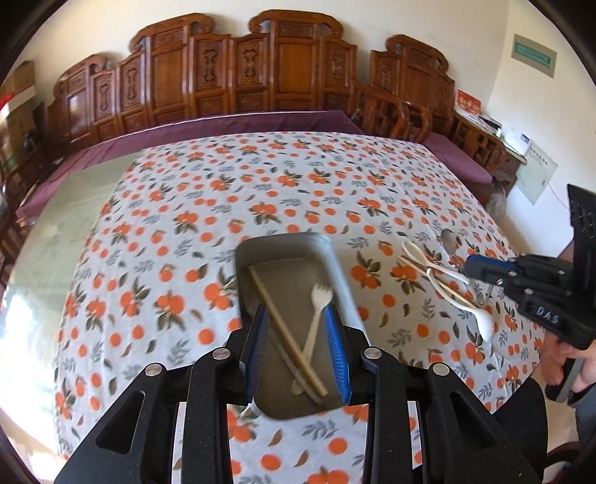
So which is further, the pale plastic fork at [317, 317] or the surface at [455, 92]? Use a full sentence. Measured from the camera, the farther of the pale plastic fork at [317, 317] and the surface at [455, 92] is the surface at [455, 92].
The metal tray at [337, 268]: more than 0.2 m from the lens or not? Answer yes or no. Yes.
what is distance of the surface at [377, 231] to the camera
(Unit: m) Use a full sentence. The surface at [377, 231] appears at a camera distance of 0.385 m.
Report the depth value at the surface at [309, 122]. (Unit: m) Use a full sentence. The distance between the lens and the surface at [309, 122] is 0.972 m.
Next: the surface at [257, 285] or the surface at [442, 208], which is closer to the camera? Use a full sentence. Of the surface at [257, 285] and the surface at [442, 208], nearest the camera position is the surface at [257, 285].
